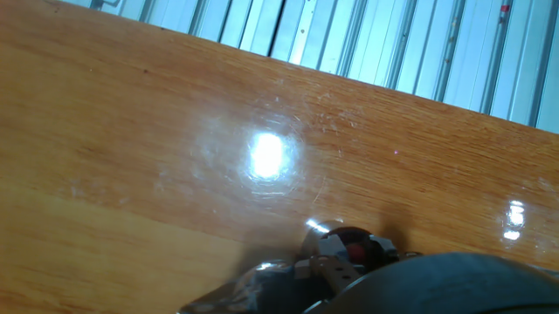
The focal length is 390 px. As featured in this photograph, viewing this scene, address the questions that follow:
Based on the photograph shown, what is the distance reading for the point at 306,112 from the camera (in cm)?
35.1

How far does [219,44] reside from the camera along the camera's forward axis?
0.35 m

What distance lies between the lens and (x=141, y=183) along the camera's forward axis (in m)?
0.34

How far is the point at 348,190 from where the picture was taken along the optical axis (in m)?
0.34

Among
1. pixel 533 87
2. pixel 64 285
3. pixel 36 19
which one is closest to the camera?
pixel 64 285

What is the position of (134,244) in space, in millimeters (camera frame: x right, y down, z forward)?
(-125, 71, 329)

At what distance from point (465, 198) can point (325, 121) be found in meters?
0.14

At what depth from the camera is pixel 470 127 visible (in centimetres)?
35.8

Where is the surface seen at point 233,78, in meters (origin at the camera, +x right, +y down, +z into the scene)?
(-0.046, -0.072, 0.350)

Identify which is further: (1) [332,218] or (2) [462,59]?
(2) [462,59]

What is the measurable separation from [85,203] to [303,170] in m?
0.18

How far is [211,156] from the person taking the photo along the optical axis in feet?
1.12

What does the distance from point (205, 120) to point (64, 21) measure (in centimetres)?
15.1

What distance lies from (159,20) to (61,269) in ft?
0.74

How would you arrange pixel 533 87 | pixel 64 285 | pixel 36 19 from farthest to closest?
1. pixel 533 87
2. pixel 36 19
3. pixel 64 285

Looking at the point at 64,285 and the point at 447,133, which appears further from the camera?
the point at 447,133

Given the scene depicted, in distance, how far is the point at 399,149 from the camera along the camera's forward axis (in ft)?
1.16

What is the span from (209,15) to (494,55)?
266 millimetres

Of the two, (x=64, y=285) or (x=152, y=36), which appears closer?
(x=64, y=285)

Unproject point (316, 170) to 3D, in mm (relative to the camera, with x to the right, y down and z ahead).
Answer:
(27, 10, 345)

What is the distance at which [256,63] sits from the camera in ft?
1.16

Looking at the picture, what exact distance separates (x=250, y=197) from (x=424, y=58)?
20.4 centimetres

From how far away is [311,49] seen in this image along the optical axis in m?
0.36
